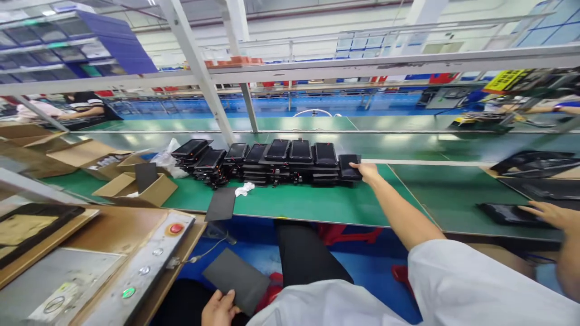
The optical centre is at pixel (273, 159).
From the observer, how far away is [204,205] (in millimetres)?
719

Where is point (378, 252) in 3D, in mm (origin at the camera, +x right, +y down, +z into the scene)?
(637, 755, 864)

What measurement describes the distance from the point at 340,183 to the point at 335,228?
1.761 feet

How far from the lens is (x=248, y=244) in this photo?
1042 millimetres

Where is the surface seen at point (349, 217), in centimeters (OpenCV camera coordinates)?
(31.4, 32.2, 59.1)

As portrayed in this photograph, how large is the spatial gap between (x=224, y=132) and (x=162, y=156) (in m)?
0.322

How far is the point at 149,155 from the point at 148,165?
23.8cm

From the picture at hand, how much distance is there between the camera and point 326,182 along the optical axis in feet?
2.083

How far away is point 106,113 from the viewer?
1866 mm

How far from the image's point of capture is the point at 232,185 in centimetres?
66.7

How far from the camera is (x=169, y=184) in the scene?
2.068 ft

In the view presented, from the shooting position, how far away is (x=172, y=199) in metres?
0.750

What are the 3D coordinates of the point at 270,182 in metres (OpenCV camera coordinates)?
(-0.019, 0.139, 0.650)

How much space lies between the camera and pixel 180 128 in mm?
6888

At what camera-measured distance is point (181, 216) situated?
0.473 metres
